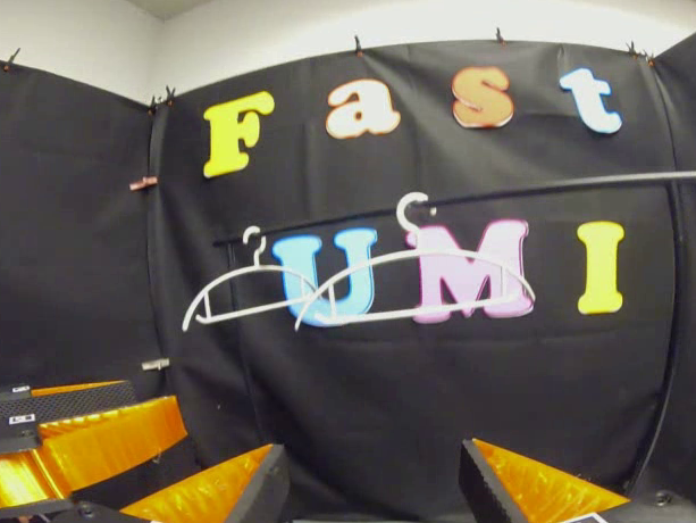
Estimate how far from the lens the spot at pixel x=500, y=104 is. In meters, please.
0.973 metres

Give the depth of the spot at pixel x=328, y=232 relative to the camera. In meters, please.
1.071 metres

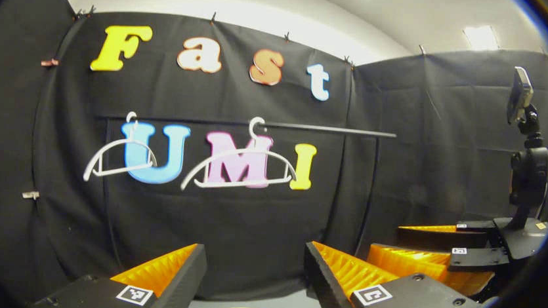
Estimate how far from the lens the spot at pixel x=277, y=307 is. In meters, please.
1.116 metres

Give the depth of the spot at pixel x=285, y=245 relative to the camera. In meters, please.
1.236 metres

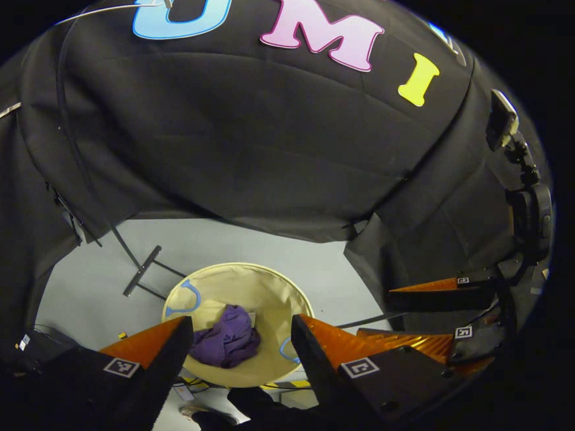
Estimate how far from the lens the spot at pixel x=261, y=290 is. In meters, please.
0.662 metres

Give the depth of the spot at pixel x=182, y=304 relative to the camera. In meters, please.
0.474 metres

